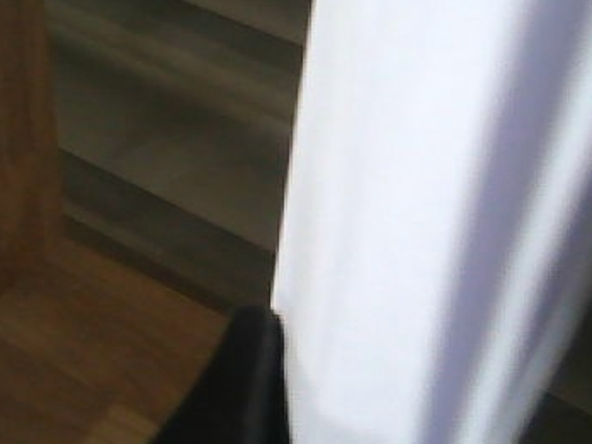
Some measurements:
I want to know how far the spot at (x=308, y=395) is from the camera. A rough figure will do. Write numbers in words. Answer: Nine centimetres.
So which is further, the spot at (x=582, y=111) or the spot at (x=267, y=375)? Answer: The spot at (x=267, y=375).
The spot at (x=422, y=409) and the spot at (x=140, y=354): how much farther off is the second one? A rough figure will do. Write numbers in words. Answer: Forty-nine centimetres.
